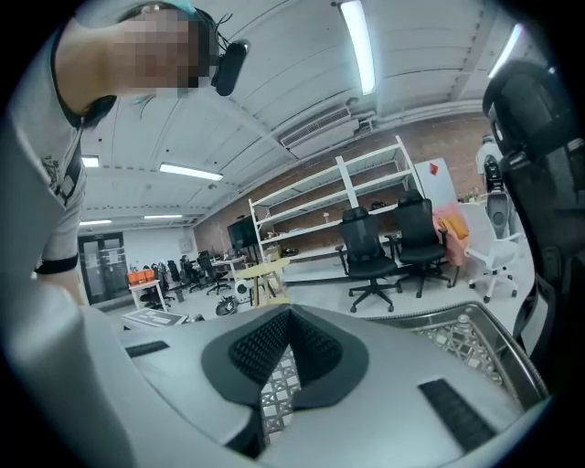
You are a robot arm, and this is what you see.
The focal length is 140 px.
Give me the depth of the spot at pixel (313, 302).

Roughly 154.3 cm

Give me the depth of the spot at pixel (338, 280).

Roughly 198.5 cm

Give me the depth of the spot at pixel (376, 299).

Roughly 122.7 cm

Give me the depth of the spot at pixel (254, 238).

Roughly 294.6 cm

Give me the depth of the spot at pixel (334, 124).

Roughly 174.5 cm

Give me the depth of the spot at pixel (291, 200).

Roughly 279.3 cm

